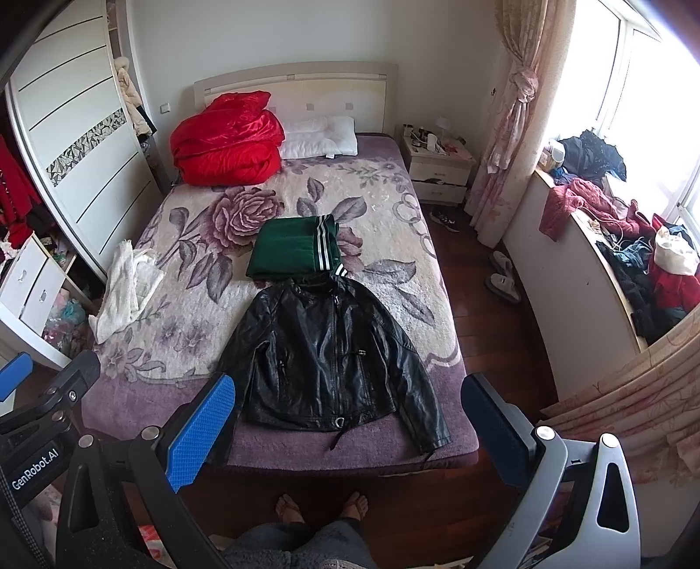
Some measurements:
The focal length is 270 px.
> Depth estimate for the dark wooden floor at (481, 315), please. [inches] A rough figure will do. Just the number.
55
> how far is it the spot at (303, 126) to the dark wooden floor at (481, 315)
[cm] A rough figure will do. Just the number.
154
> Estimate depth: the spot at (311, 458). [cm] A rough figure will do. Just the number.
62
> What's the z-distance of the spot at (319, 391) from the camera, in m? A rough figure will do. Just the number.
0.70
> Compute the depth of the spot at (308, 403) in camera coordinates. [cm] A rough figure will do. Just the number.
69
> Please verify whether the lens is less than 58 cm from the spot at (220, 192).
no
